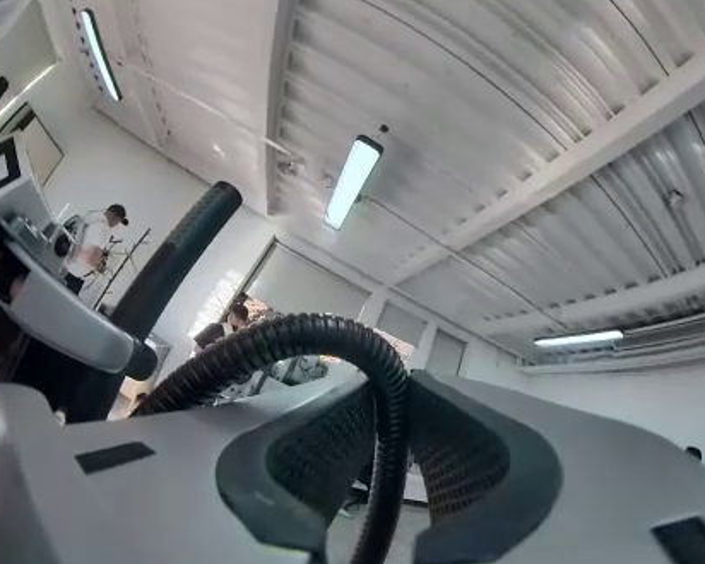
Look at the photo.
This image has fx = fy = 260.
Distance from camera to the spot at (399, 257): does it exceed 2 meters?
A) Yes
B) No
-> A
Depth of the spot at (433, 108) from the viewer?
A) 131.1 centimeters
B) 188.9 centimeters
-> A
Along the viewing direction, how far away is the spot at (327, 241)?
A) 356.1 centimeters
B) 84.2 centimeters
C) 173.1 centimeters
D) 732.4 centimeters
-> A
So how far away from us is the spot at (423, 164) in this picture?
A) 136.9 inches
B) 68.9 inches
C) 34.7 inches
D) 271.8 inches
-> B
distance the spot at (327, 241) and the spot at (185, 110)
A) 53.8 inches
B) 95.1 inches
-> B
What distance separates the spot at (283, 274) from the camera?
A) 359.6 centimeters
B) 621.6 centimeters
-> A
